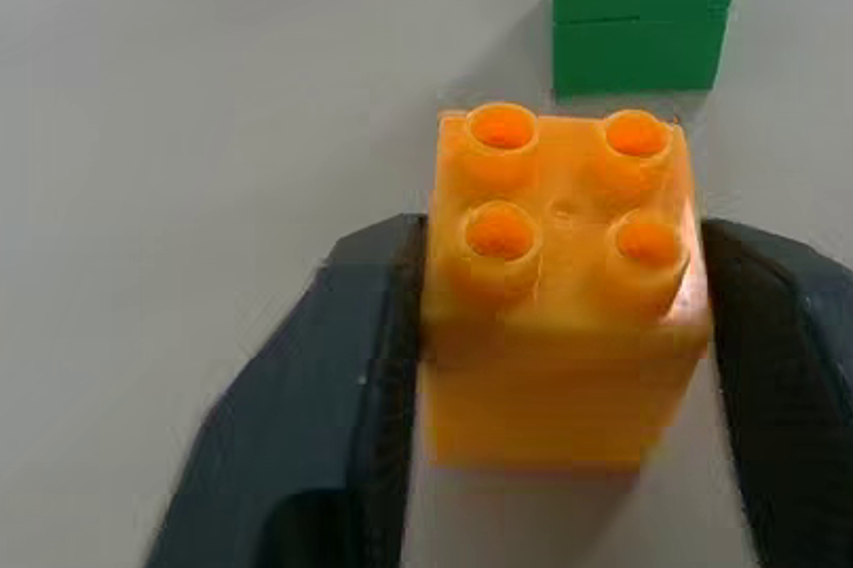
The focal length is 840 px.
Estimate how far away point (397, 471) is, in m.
0.075
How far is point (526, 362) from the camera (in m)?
0.094
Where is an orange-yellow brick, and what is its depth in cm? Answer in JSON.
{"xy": [562, 311], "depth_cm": 9.0}
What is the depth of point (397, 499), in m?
0.074
